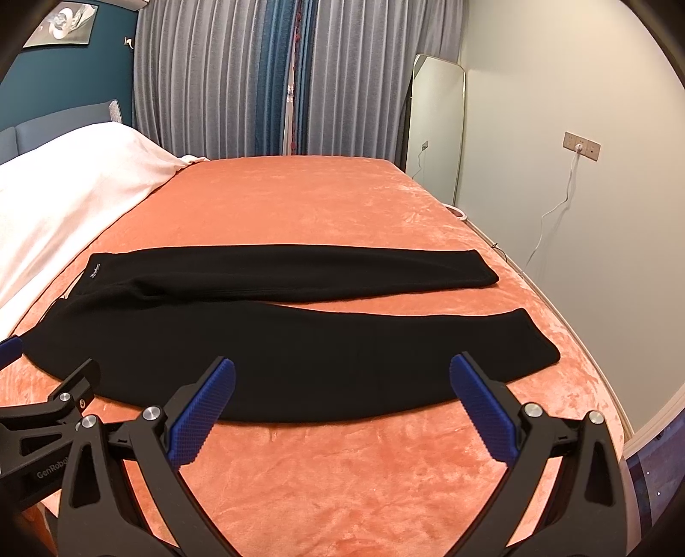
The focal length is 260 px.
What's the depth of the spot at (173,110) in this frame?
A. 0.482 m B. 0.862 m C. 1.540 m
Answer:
C. 1.540 m
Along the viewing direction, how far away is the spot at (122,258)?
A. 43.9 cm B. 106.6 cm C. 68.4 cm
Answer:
A. 43.9 cm
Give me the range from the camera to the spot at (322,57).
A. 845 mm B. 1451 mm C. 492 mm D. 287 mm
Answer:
B. 1451 mm
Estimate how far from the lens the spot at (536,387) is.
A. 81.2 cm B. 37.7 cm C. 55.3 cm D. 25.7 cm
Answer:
D. 25.7 cm
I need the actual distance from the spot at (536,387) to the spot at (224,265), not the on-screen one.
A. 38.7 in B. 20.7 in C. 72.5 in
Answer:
B. 20.7 in
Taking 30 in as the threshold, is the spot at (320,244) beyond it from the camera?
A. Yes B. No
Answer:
B. No
